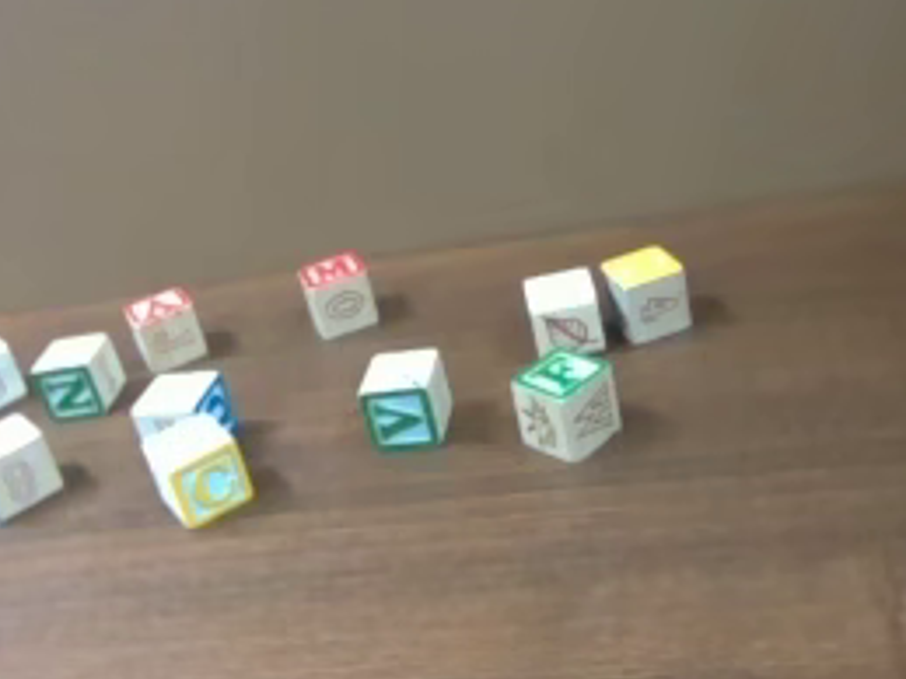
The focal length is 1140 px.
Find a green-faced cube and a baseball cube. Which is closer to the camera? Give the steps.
Green-faced cube: at (561, 390), depth ≈ 42.9 cm
Baseball cube: at (8, 467), depth ≈ 47.5 cm
Comparison: 42.9 < 47.5
Closer to the camera: green-faced cube
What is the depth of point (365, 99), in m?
0.61
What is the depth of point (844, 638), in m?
0.33
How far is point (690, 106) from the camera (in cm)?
59.8
